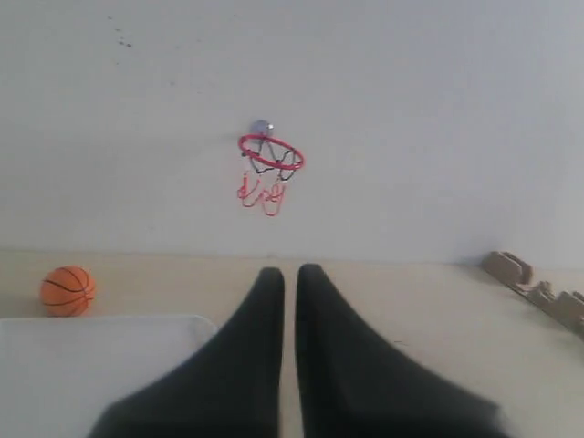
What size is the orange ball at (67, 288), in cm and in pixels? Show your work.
Real size ≈ 5.8 cm
Edge pixels: (67, 265), (67, 316)
Size in pixels = 316 - 265 = 51 px
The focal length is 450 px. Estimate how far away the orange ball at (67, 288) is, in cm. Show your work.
Depth = focal length × real size / size in pixels = 450 × 5.8 / 51 = 51.2 cm
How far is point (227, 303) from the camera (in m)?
0.658
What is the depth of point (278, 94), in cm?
70.8
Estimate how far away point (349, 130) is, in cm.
78.3
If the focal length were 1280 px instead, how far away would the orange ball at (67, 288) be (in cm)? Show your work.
Depth = focal length × real size / size in pixels = 1280 × 5.8 / 51 = 145.6 cm
